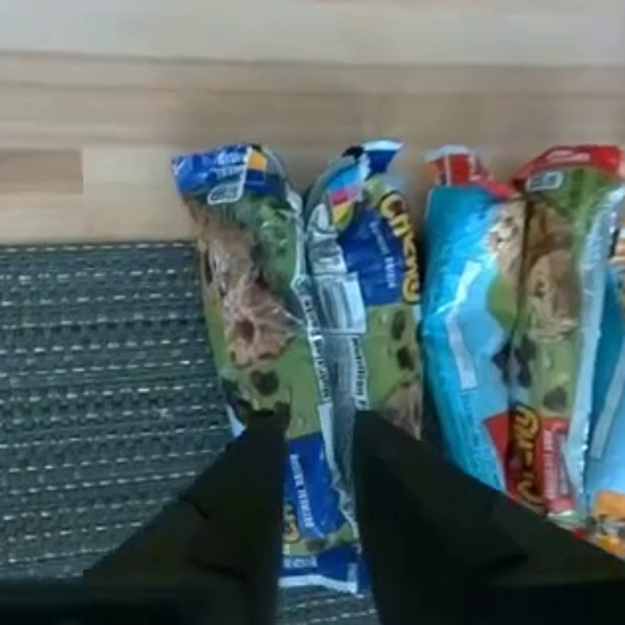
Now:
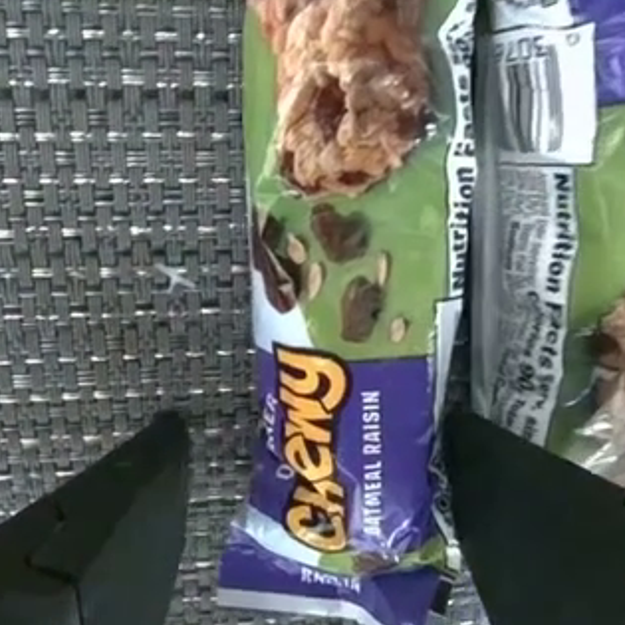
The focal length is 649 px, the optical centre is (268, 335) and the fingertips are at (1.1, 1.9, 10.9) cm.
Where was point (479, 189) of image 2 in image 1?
[324, 349]
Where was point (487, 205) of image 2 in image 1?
[327, 356]
